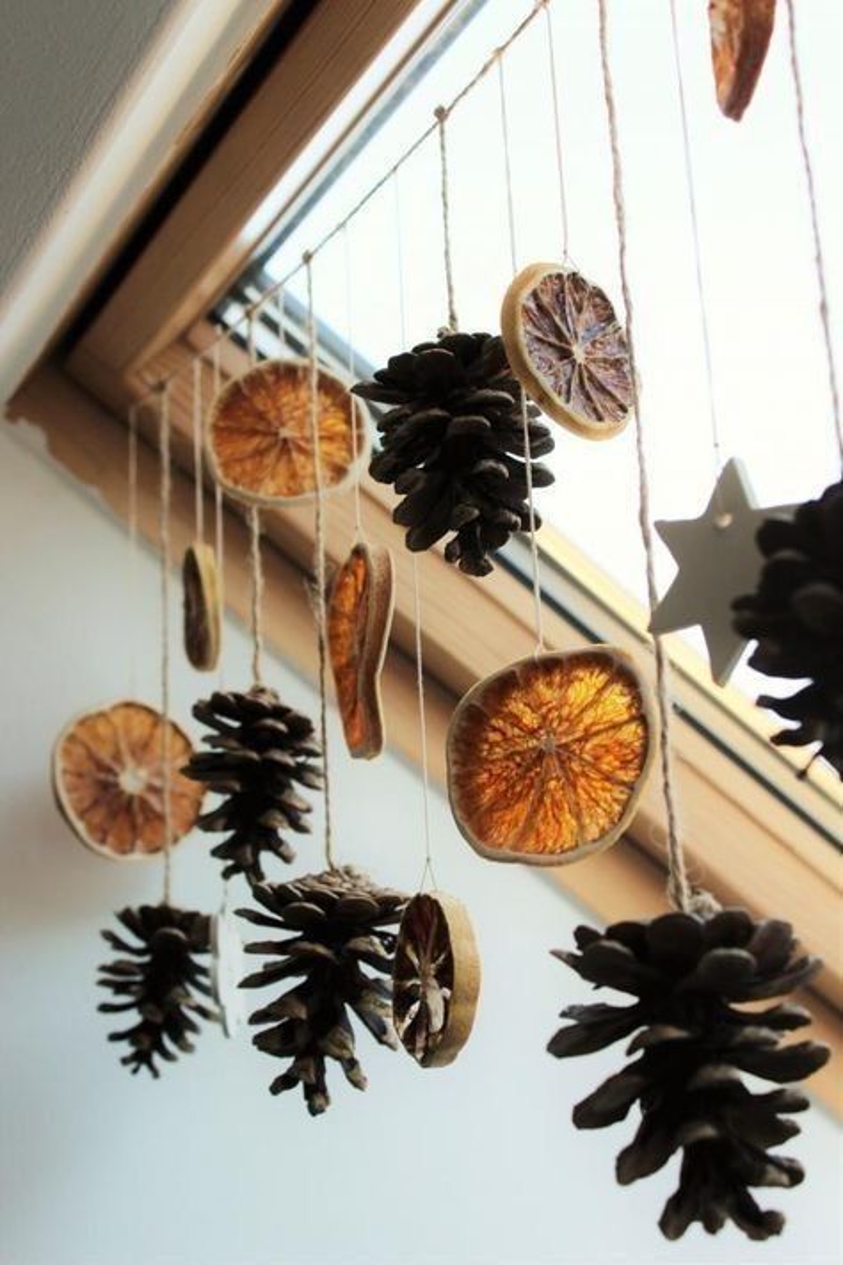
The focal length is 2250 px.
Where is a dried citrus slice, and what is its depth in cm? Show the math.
Pixel: (550, 757)
Edges: (477, 851), (626, 657)
Size in the image = √((626 − 477)² + (851 − 657)²) = 245 px
True size ≈ 7.0 cm
Distance = focal length × true size / size in the image = 2250 × 7.0 / 245 = 64.3 cm
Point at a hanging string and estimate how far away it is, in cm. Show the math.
Pixel: (321, 554)
Edges: (305, 255), (331, 869)
Size in the image = √((331 − 305)² + (869 − 255)²) = 615 px
True size ≈ 21.5 cm
Distance = focal length × true size / size in the image = 2250 × 21.5 / 615 = 78.7 cm
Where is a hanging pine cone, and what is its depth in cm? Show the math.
Pixel: (698, 1055)
Edges: (669, 913), (751, 1237)
Size in the image = √((751 − 669)² + (1237 − 913)²) = 334 px
True size ≈ 8.2 cm
Distance = focal length × true size / size in the image = 2250 × 8.2 / 334 = 55.2 cm
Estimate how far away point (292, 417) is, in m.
0.89
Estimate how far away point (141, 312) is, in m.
0.99
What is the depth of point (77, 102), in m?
0.72
